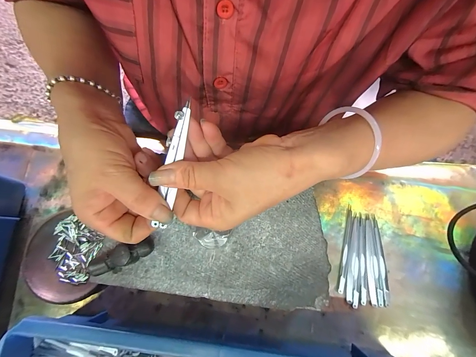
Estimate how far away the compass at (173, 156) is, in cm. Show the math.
Edges: (188, 100), (159, 228)
Real size ≈ 10.8 cm
Size in pixels = sqrt((188 - 159)^2 + (228 - 100)^2) = 131 px
Focal length ≈ 220 px
Depth = focal length * real size / size in pixels = 220 * 10.8 / 131 = 18.1 cm
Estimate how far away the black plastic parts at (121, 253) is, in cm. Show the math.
Edges: (89, 274), (153, 238)
Real size ≈ 7.5 cm
Size in pixels = sqrt((153 - 89)^2 + (274 - 238)^2) = 73 px
Depth = focal length * real size / size in pixels = 220 * 7.5 / 73 = 22.6 cm
